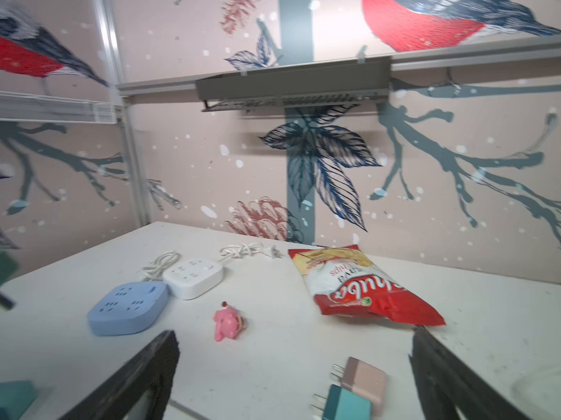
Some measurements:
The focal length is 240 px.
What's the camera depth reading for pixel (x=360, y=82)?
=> 38.9 cm
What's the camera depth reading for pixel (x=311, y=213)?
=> 66.4 cm
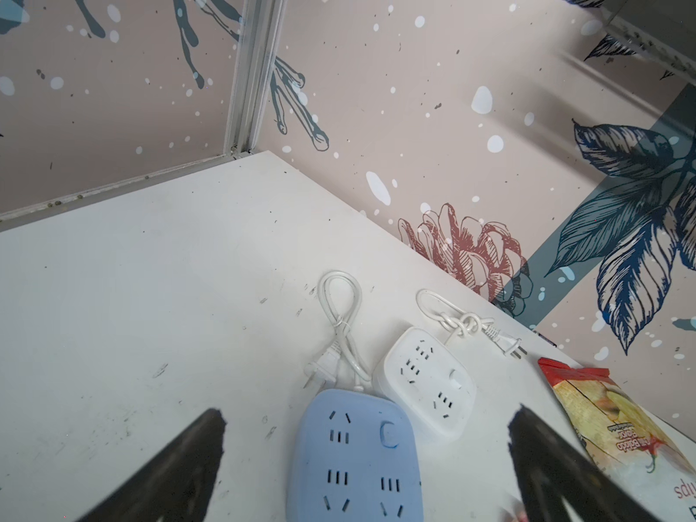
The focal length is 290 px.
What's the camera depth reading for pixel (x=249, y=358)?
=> 27.7 cm
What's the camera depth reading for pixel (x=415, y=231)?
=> 53.3 cm
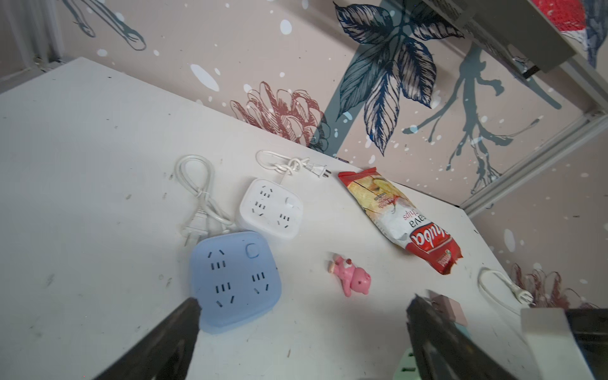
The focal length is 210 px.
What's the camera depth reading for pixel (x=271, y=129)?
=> 55.4 cm
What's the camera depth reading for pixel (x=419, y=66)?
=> 48.5 cm
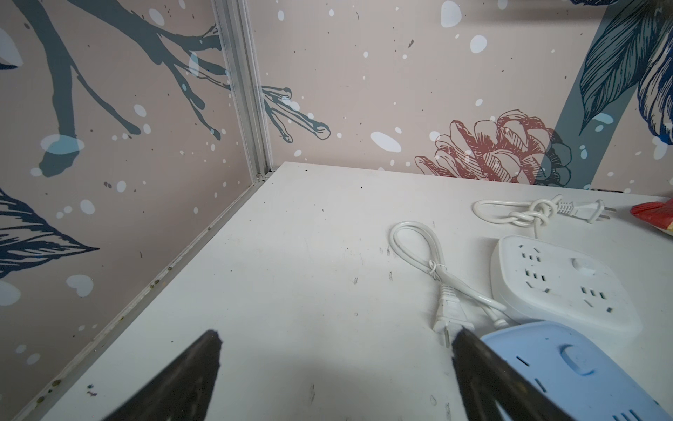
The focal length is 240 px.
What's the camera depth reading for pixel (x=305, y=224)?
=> 34.3 cm
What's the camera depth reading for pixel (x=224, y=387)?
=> 18.3 cm
